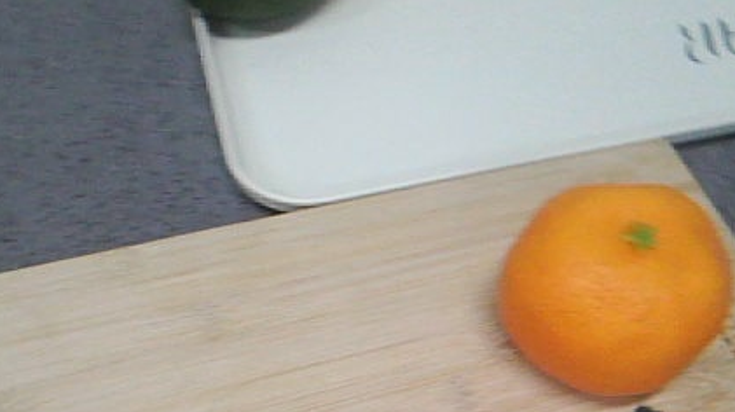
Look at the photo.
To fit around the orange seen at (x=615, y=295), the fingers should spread 2.7 inches.
